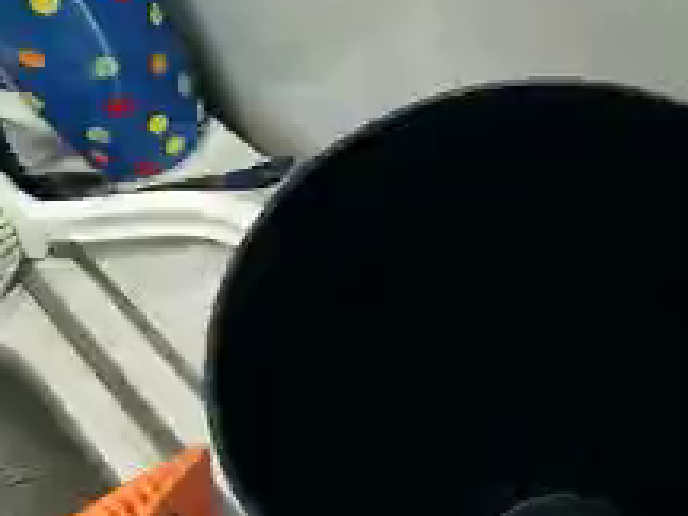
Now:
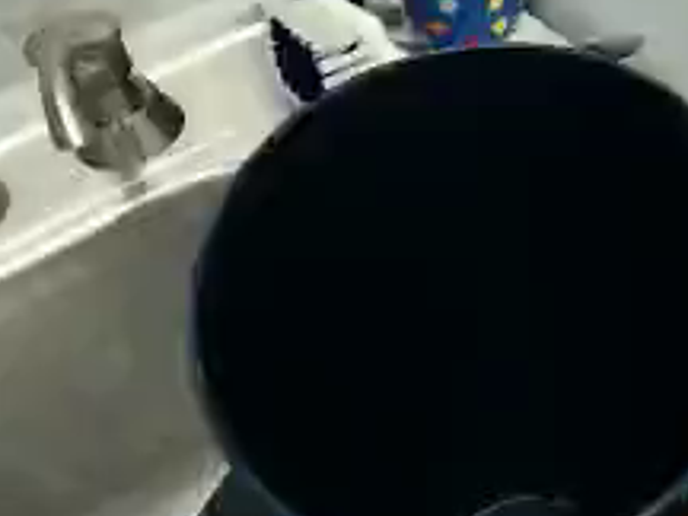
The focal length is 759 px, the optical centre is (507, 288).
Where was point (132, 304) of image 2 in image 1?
out of view
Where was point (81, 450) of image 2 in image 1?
out of view
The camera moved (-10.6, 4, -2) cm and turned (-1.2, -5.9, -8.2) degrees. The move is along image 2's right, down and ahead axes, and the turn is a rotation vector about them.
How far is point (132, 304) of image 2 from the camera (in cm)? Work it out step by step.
Same point in image 1: out of view, so can't triangulate
Depth by eye ≈ 38.1 cm
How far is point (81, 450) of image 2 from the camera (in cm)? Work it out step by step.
Same point in image 1: out of view, so can't triangulate
Depth by eye ≈ 41.0 cm
